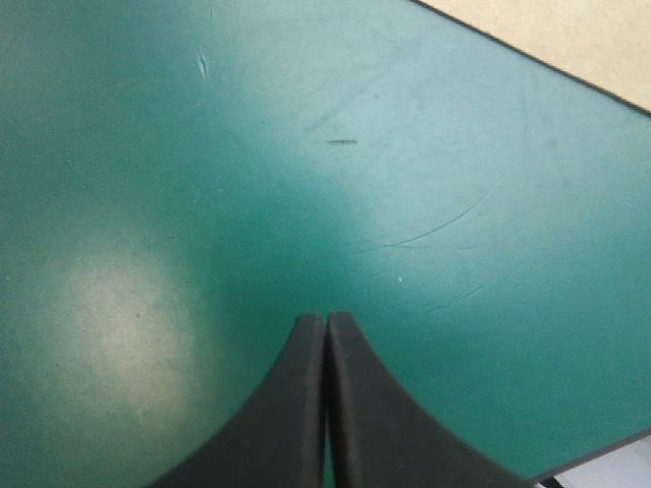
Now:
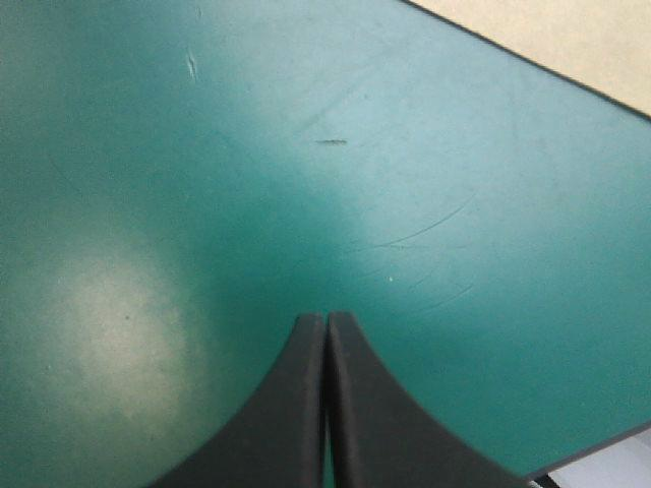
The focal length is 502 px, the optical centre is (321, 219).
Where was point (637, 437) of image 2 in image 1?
[644, 441]
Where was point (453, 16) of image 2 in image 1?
[464, 17]
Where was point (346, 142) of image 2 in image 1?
[356, 142]
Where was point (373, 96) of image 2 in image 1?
[383, 96]
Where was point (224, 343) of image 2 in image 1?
[233, 341]
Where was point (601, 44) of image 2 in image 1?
[613, 45]
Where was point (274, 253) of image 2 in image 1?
[283, 253]
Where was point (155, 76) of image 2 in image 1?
[166, 76]
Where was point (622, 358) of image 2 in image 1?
[631, 360]
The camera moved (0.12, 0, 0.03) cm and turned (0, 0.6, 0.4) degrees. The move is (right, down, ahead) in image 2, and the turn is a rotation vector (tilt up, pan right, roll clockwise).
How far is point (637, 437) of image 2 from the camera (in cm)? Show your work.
Same point in image 1: (644, 441)
Lens distortion: small
Corrected for the turn = (644, 441) rotated by (0, -0.6, -0.4) degrees = (638, 437)
Parallax in x = 638 - 637 = 1 px, too small to triangulate
Estimated depth ≈ 16.4 cm
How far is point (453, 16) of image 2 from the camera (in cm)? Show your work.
Same point in image 1: (464, 17)
Lens distortion: small
Corrected for the turn = (464, 17) rotated by (0, -0.6, -0.4) degrees = (457, 17)
Parallax in x = 457 - 453 = 4 px, too small to triangulate
Estimated depth ≈ 15.1 cm
